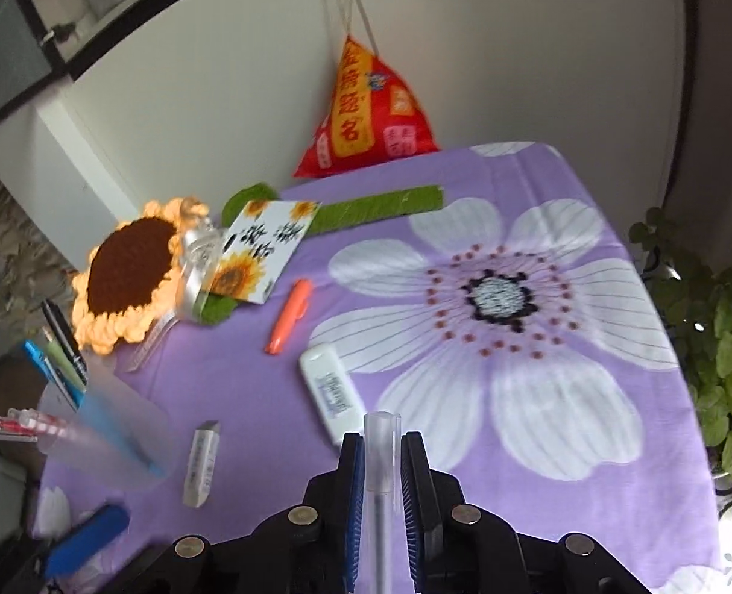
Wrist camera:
Query: How far back from the lens is the surface at (331, 237)?
Result: The surface at (331, 237) sits about 13.2 inches away.
Query: Distance of the surface at (189, 63) from camera < 7.4 inches? Answer yes or no.
Result: No.
Query: Which is the closer of the two, the surface at (76, 306) or the surface at (351, 94)?
Result: Going with the surface at (76, 306).
Query: What's the range from the camera to the surface at (135, 328)?
Result: 11.6 inches.
